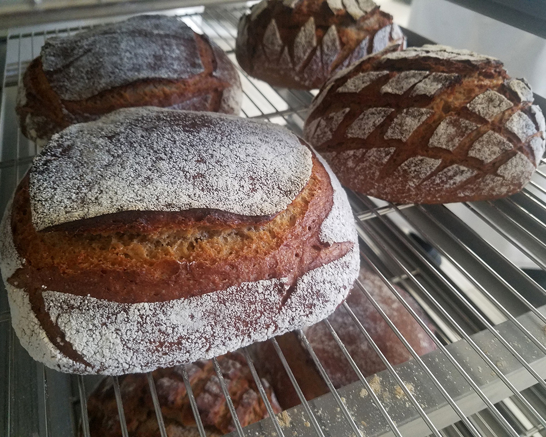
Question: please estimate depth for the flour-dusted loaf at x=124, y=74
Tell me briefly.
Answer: Its depth is about 57.4 centimeters.

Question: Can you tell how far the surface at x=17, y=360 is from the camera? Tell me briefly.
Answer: 42.6 centimeters, roughly.

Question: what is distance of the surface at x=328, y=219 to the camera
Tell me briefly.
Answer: Around 44.7 centimeters.

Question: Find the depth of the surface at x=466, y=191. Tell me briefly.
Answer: Around 53.2 centimeters.

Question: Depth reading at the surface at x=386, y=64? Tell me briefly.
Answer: Somewhere near 54.8 centimeters.

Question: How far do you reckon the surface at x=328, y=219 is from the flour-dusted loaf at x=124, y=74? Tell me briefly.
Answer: It comes to 27.2 centimeters.

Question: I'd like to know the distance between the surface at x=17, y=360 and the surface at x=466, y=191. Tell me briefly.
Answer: Just about 40.5 centimeters.

